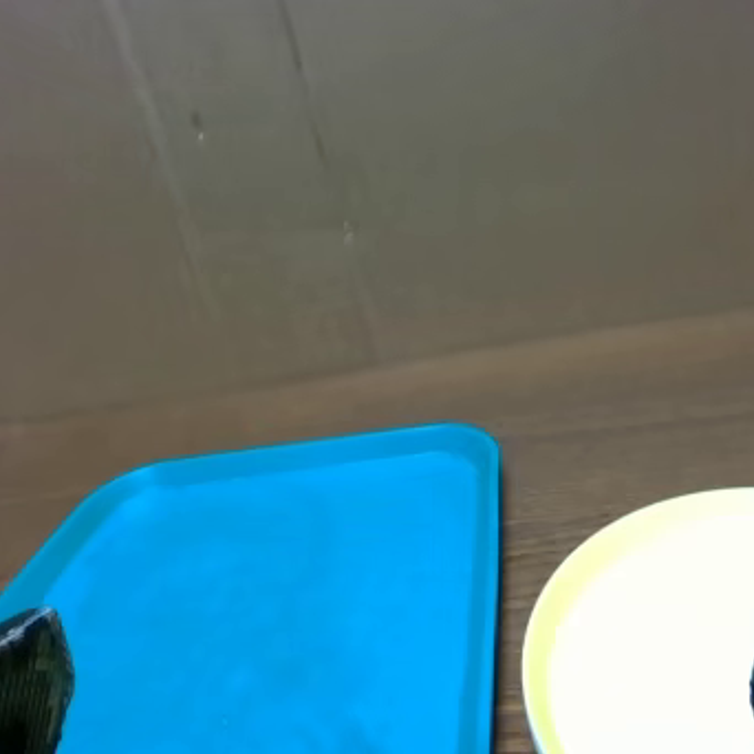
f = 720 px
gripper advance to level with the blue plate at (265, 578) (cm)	25
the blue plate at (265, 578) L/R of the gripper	left
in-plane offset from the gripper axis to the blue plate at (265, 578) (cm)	left by 8, down by 20
